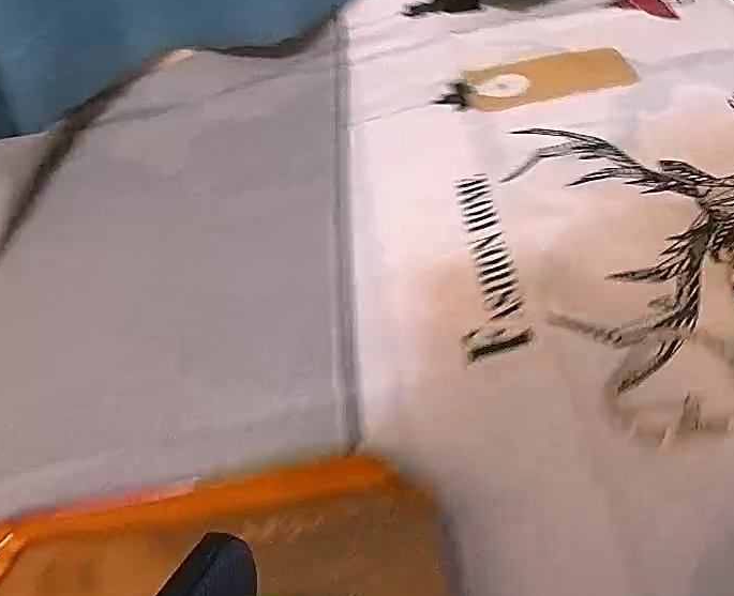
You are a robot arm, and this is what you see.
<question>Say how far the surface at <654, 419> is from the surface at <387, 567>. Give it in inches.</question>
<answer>4.6 in</answer>
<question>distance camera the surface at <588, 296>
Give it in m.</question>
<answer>0.280 m</answer>
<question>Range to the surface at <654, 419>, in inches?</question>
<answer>9.1 in</answer>
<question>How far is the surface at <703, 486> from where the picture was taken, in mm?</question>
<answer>207 mm</answer>
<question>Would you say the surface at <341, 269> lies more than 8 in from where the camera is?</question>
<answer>yes</answer>
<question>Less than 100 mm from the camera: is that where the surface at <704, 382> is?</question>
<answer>no</answer>
